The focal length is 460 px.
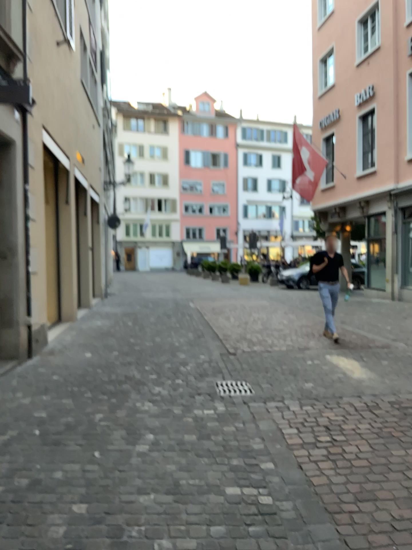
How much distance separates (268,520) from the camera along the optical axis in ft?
7.60

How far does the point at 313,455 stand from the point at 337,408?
0.94 meters

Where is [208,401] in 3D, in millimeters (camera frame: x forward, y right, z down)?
(4062, 27, 1172)

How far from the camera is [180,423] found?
3.54 meters

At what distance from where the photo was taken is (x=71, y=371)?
4930mm

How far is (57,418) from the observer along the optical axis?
11.7ft

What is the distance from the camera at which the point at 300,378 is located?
186 inches

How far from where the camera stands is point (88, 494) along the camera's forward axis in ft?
8.13

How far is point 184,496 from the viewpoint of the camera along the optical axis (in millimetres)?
2486

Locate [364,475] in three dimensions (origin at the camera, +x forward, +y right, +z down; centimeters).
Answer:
(272, 94, 122)

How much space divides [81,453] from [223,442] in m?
0.95

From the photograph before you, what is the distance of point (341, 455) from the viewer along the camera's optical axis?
117 inches

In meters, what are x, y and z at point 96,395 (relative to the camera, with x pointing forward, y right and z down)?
(4.16, -0.98, 1.14)

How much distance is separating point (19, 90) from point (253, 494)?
4173 mm

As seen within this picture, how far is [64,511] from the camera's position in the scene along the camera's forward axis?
2307mm
